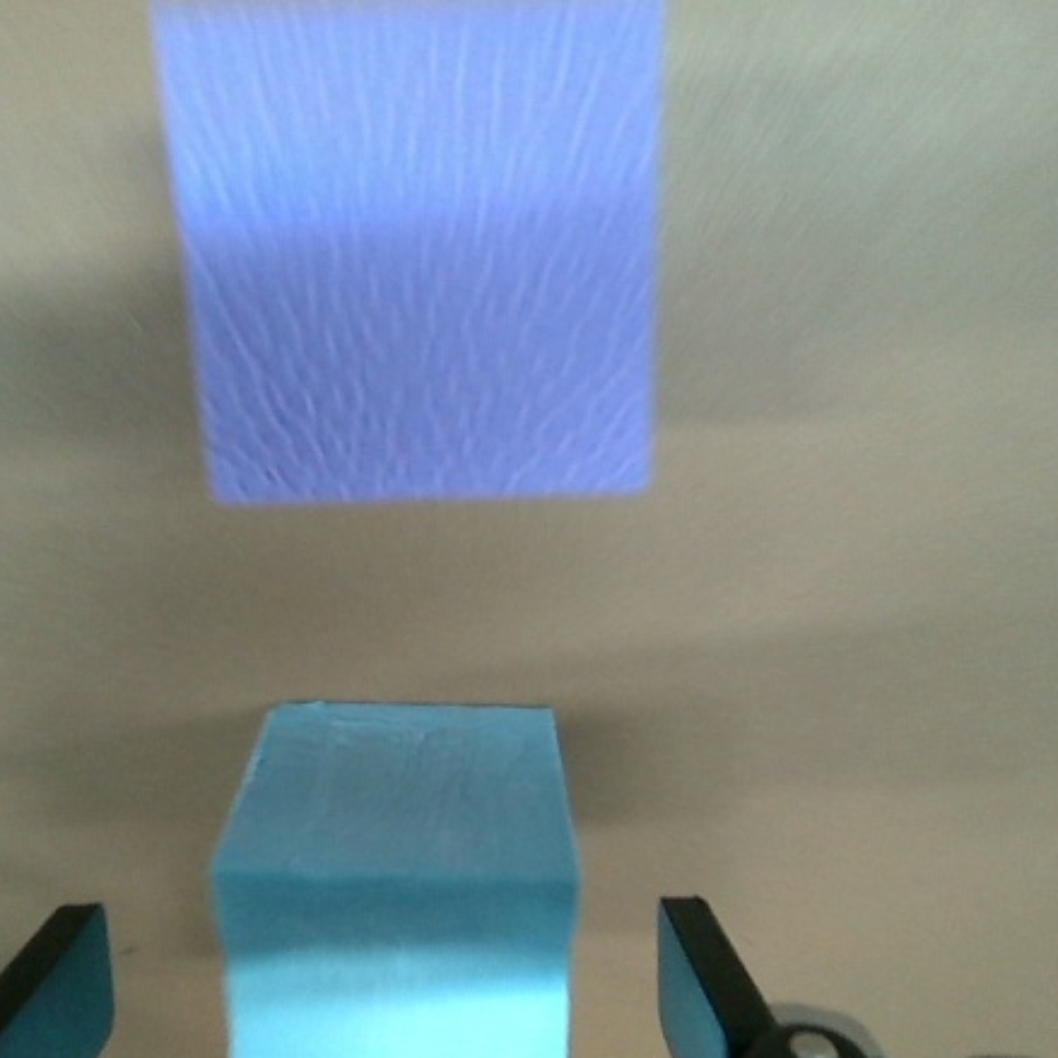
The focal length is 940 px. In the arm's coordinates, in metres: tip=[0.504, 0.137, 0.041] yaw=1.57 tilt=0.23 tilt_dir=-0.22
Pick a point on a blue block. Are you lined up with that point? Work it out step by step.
Blue block: pixel (396, 941)
Spot straight below the gripper: (385, 921)
Gap right in the picture ≈ 0.004 m
Gap up in the picture ≈ 0.010 m, ignoring height (the point only appears below the landing spot because of the viewpoint)
Picture right, in the arm's axes = (cos(yaw), sin(yaw)) = (cos(1.57), sin(1.57)) = (0.001, 1.000)
Picture up, in the arm's axes = (-sin(yaw), cos(yaw)) = (-1.000, 0.001)
Move = gap right × picture right + gap up × picture up = 0.004 × (0.001, 1.000) + 0.010 × (-1.000, 0.001) = (-0.010, 0.004) m
New position = tip + move = (0.504, 0.137) + (-0.010, 0.004) = (0.494, 0.141) m
Distance to move = √((-0.010)² + 0.004²) = 0.011 m
Lined up (within 0.02 m)? 0.011 < 0.02, so yes
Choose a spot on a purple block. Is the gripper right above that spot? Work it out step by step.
Purple block: pixel (410, 242)
Spot straight below the gripper: (385, 921)
Gap right in the picture ≈ 0.009 m
Gap up in the picture ≈ 0.112 m
Picture right, in the arm's axes = (cos(yaw), sin(yaw)) = (cos(1.57), sin(1.57)) = (0.001, 1.000)
Picture up, in the arm's axes = (-sin(yaw), cos(yaw)) = (-1.000, 0.001)
Move = gap right × picture right + gap up × picture up = 0.009 × (0.001, 1.000) + 0.112 × (-1.000, 0.001) = (-0.112, 0.009) m
New position = tip + move = (0.504, 0.137) + (-0.112, 0.009) = (0.392, 0.146) m
Distance to move = √((-0.112)² + 0.009²) = 0.112 m
Lined up (within 0.02 m)? 0.112 ≥ 0.02, so no
